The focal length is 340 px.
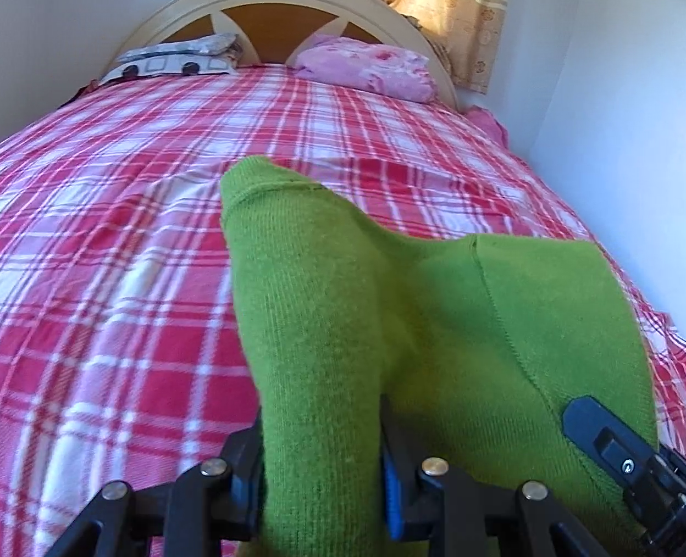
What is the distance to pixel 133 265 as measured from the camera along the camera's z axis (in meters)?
0.235

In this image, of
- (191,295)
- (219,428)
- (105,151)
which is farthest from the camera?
(105,151)

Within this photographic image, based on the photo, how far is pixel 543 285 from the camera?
0.136 meters

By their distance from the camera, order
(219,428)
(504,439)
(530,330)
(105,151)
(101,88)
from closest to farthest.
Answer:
(504,439) < (530,330) < (219,428) < (105,151) < (101,88)

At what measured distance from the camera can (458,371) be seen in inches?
5.14

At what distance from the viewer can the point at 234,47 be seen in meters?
1.257

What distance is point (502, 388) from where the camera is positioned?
119mm

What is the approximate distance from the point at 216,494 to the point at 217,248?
23.1 cm

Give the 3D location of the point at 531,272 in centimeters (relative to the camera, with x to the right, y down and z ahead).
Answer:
(9.0, -0.5, 14.4)

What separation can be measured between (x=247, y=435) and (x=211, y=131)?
0.567 metres

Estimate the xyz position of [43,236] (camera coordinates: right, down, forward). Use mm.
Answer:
(-310, -57, 247)

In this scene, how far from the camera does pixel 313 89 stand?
95.9cm

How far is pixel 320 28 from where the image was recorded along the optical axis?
129.8 cm

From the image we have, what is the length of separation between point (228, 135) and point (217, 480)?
549mm

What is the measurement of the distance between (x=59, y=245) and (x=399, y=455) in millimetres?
342

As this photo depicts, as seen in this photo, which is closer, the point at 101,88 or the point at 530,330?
the point at 530,330

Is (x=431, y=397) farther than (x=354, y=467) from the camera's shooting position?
Yes

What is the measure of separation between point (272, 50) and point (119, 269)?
1.596m

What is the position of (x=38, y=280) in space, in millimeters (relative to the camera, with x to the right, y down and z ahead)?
(-258, -8, 201)

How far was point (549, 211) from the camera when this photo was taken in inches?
21.93

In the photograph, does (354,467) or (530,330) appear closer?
(354,467)

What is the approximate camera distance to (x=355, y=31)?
4.298ft

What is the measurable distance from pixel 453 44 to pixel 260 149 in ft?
5.112
